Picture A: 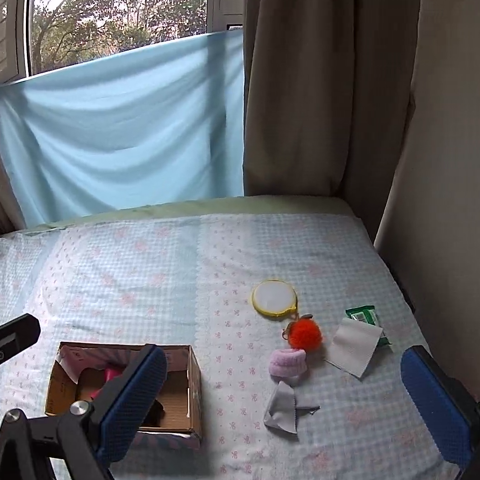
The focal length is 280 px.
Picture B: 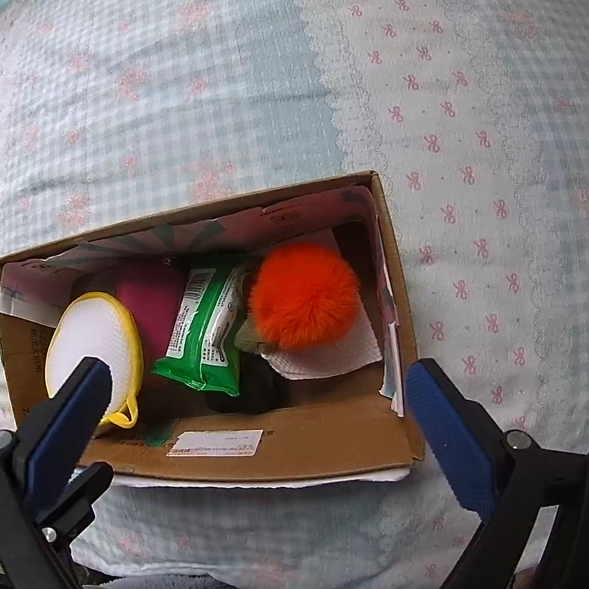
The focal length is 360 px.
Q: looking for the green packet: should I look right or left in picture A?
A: right
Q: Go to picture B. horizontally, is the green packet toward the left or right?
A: left
